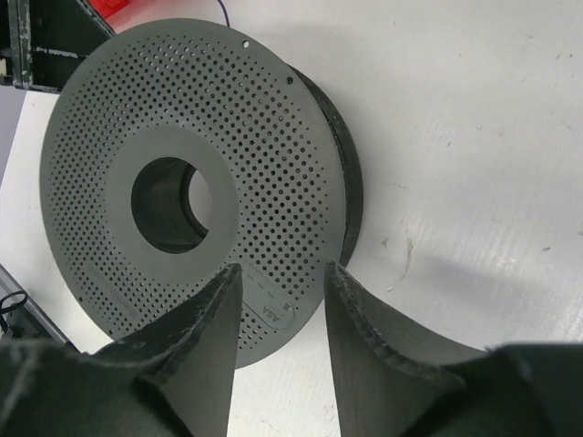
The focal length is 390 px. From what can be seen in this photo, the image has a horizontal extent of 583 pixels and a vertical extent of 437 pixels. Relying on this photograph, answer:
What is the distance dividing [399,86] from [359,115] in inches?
1.23

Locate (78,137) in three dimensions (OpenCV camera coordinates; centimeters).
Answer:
(-12.1, -4.6, 22.2)

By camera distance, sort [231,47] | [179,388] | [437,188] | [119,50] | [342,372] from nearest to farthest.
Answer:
[179,388], [342,372], [231,47], [119,50], [437,188]

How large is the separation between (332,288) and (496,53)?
18.9 cm

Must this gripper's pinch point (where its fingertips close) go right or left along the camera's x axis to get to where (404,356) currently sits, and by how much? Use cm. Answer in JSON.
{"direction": "right", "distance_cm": 2.1}

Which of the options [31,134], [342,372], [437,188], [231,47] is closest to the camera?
[342,372]

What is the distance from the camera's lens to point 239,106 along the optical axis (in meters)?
0.190

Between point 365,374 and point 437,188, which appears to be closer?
point 365,374

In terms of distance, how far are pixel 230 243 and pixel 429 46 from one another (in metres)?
0.175

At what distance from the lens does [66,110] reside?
0.727 ft

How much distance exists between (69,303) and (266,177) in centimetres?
37.0

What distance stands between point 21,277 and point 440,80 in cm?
55.3

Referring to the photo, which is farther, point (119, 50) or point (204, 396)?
point (119, 50)

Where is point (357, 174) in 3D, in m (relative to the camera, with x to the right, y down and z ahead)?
(0.043, -0.029, 0.260)

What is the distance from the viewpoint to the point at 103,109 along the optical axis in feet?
0.703

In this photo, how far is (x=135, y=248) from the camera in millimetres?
221

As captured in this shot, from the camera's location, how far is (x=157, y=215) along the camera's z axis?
23.5cm

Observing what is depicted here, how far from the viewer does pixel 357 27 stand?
278 millimetres

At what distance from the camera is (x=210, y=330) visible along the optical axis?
3.41 inches

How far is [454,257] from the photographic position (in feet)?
0.738

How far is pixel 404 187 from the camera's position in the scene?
245 mm

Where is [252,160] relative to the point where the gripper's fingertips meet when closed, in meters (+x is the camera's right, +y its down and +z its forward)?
(-0.015, -0.047, 0.040)

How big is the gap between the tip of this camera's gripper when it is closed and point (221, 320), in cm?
5.8

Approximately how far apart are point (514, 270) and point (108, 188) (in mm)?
226

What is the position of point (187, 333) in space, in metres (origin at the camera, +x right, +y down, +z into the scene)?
(-0.021, 0.024, 0.080)

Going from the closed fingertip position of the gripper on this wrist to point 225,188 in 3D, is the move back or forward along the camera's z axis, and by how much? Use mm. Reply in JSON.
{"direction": "forward", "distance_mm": 49}

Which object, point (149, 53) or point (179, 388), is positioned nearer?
point (179, 388)
